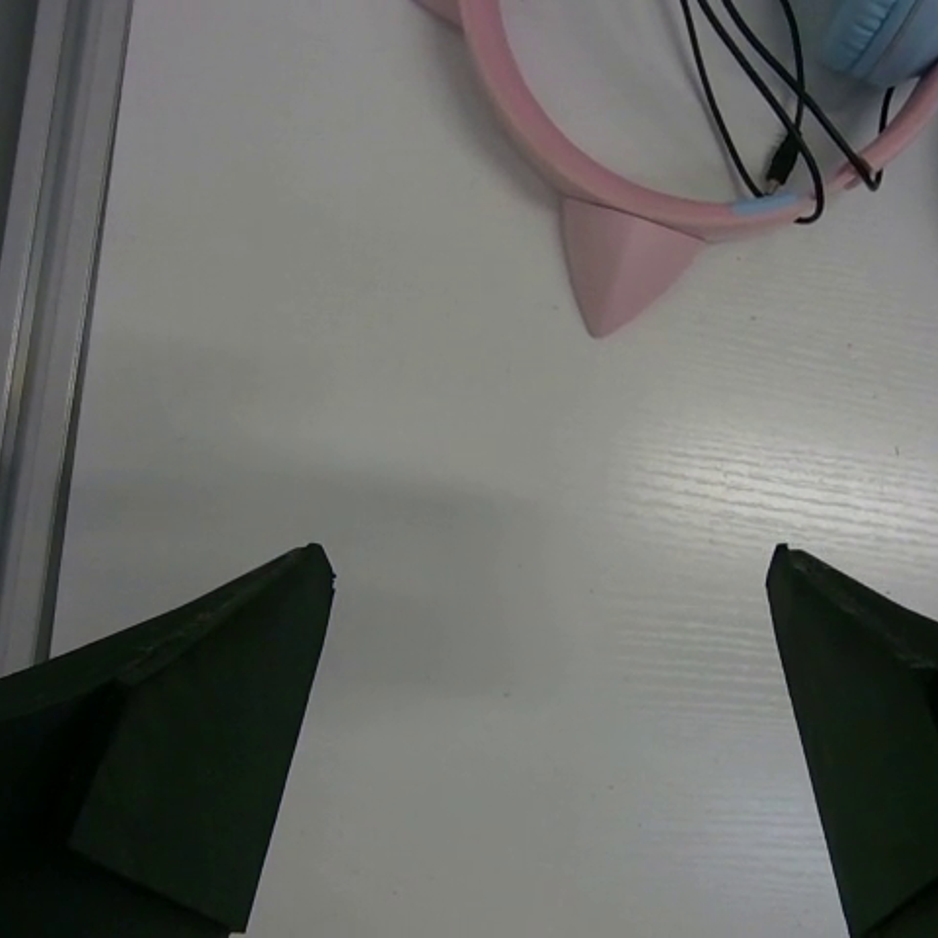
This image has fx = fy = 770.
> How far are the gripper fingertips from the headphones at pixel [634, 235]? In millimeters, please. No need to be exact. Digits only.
153
